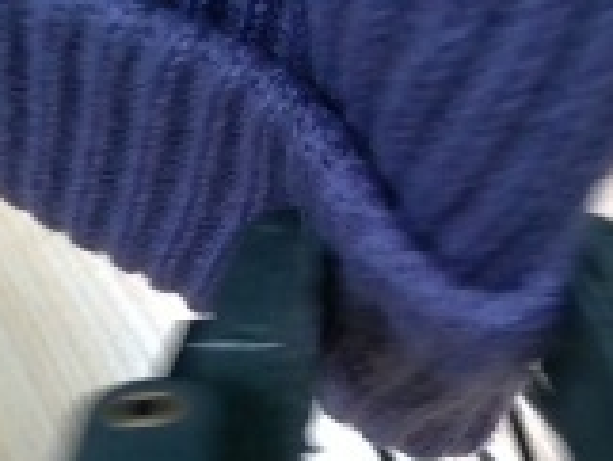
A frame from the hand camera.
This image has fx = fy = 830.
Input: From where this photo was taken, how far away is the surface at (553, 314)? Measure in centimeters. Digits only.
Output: 8.5
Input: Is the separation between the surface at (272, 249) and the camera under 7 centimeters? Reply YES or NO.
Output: NO
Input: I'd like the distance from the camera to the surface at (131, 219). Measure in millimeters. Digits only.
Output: 141
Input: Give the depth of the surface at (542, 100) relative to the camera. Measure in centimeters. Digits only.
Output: 7.5
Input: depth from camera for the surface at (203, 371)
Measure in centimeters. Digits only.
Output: 7.4
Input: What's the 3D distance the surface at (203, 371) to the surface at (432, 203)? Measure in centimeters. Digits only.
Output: 3.0
